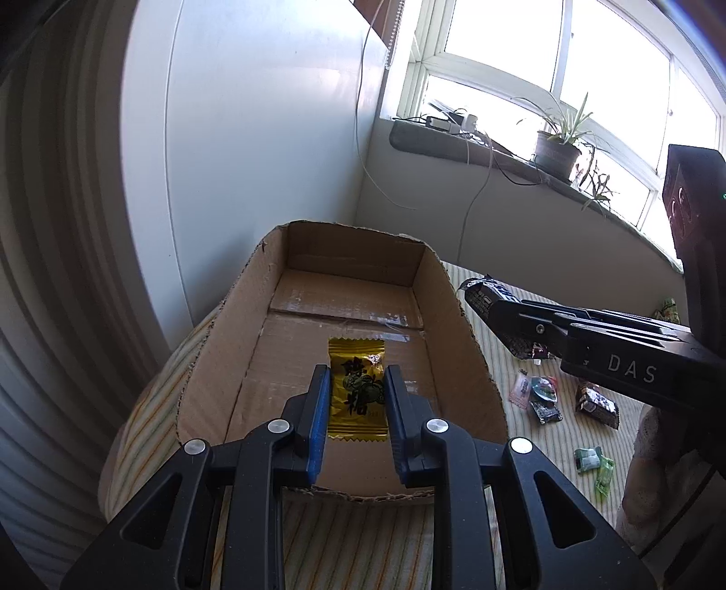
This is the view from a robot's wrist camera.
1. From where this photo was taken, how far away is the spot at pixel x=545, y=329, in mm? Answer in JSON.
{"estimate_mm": 105}
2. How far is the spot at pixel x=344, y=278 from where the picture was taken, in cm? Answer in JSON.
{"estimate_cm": 31.9}
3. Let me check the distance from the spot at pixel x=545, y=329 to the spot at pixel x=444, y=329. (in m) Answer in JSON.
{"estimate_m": 0.126}
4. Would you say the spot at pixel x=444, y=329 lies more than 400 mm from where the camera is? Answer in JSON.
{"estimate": false}
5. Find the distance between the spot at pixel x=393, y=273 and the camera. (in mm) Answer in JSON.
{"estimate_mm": 321}
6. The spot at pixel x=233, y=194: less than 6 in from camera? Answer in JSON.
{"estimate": false}
